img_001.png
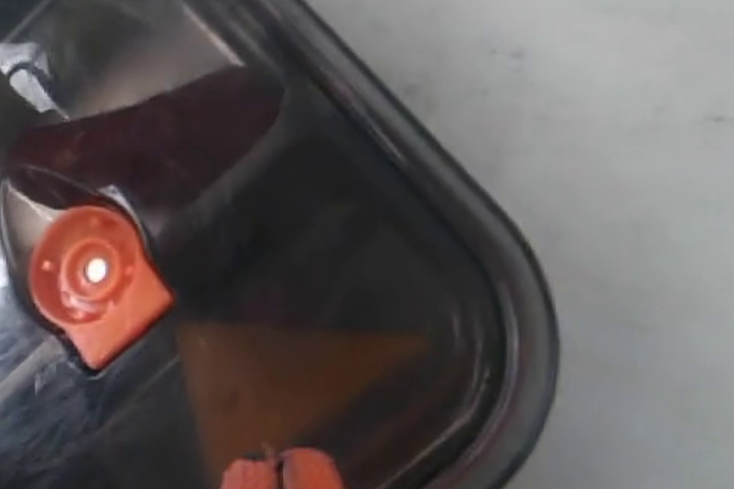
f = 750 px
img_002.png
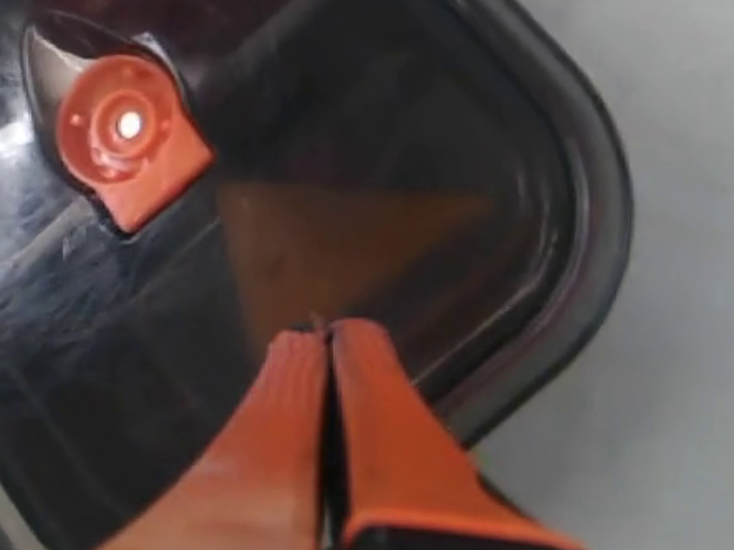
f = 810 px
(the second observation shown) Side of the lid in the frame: left.
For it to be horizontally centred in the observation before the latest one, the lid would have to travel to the right.
